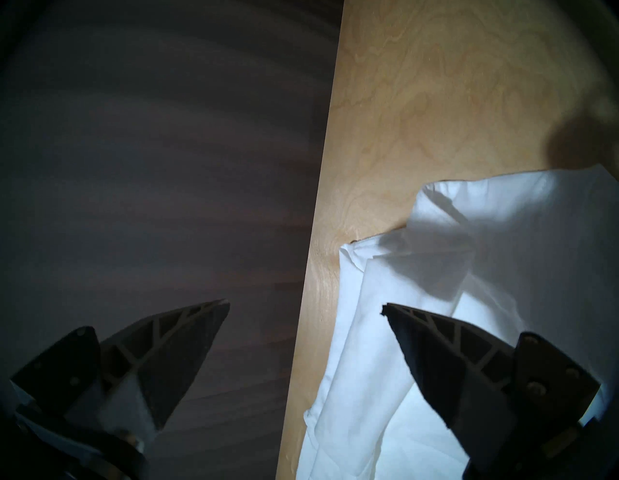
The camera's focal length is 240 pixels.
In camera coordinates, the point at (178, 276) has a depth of 68.0 cm.
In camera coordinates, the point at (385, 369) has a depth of 16.8 cm.
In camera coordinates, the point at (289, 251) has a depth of 88.0 cm.
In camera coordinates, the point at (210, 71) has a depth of 59.9 cm.
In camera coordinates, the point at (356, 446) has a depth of 18.0 cm.
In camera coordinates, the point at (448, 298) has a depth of 13.8 cm.
